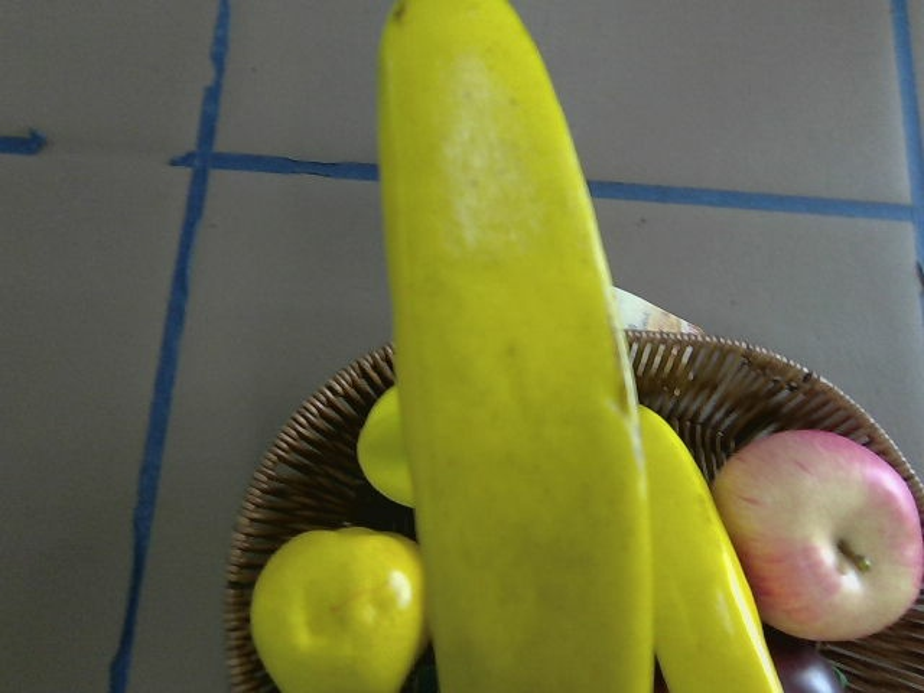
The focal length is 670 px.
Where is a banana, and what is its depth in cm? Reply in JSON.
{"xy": [521, 417], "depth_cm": 12.3}
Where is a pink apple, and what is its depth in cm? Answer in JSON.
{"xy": [819, 513], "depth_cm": 25.1}
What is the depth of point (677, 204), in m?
0.37
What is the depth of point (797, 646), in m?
0.27
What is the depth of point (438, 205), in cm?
13.6
